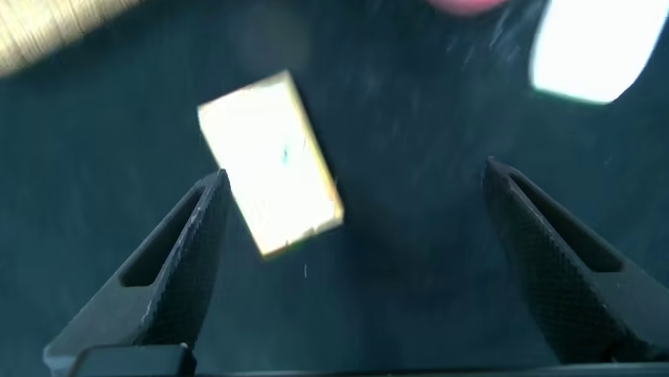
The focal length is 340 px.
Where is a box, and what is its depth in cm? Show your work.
Position in the image: (272, 162)
Edge pixels: (240, 89), (302, 239)
Size in pixels = √((302 − 240)² + (239 − 89)²) = 162 px
Physical size ≈ 11.1 cm
Distance from the camera = focal length × physical size / size in pixels = 340 × 11.1 / 162 = 23.3 cm
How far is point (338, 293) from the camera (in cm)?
25.9
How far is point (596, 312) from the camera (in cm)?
7.4
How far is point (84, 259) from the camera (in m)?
0.245
